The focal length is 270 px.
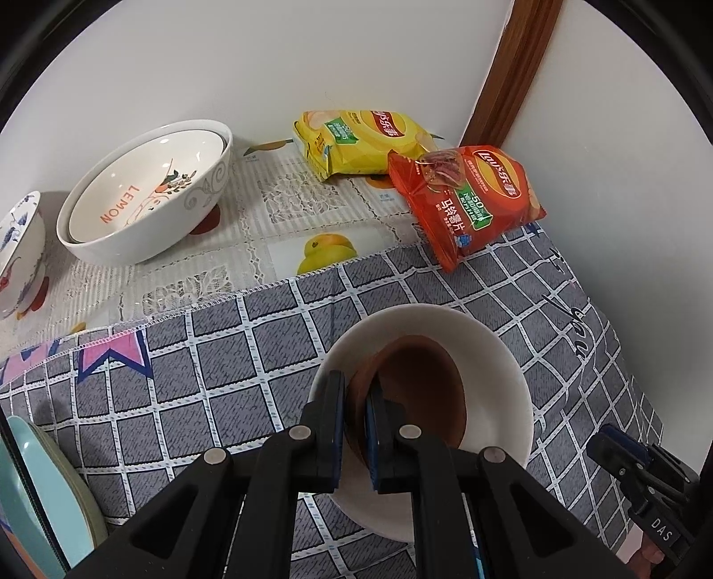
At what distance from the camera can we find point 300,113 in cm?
29.7

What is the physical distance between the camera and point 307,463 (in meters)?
0.071

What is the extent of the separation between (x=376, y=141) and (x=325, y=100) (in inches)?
4.87

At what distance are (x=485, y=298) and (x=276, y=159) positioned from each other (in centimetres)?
28.4

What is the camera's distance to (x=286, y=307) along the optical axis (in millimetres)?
193

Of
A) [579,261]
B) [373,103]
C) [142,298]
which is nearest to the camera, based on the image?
[142,298]

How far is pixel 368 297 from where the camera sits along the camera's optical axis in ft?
0.679

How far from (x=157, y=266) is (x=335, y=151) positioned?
0.658ft

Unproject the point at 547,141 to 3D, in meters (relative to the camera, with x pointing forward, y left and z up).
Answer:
(0.313, -0.337, 0.289)

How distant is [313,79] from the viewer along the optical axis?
25.9 cm

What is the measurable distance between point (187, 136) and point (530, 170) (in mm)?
538

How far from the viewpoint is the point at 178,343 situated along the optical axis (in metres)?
0.167

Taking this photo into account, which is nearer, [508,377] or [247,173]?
[508,377]

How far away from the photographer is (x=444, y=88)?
0.329 meters

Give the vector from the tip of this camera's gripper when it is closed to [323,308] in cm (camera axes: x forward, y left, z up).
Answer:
(6.5, 2.0, 3.6)

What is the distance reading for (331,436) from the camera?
7.9cm

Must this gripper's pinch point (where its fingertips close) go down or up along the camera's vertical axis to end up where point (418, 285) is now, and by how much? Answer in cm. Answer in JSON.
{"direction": "up", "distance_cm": 5.4}

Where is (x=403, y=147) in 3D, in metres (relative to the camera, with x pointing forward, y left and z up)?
(0.273, -0.060, 0.188)

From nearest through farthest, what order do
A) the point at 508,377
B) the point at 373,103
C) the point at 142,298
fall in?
the point at 508,377, the point at 142,298, the point at 373,103

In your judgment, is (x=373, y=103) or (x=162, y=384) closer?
(x=162, y=384)

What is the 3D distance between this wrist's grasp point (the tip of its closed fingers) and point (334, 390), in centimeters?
2.8

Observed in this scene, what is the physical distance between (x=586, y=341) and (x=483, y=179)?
196 millimetres

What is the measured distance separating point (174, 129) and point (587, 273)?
0.645 metres

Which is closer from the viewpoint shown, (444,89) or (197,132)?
(197,132)

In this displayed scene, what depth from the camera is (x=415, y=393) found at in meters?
0.134

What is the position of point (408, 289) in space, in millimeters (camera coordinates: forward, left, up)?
(215, -45, 16)

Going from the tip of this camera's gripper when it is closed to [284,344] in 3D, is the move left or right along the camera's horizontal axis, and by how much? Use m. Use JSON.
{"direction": "left", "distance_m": 0.045}
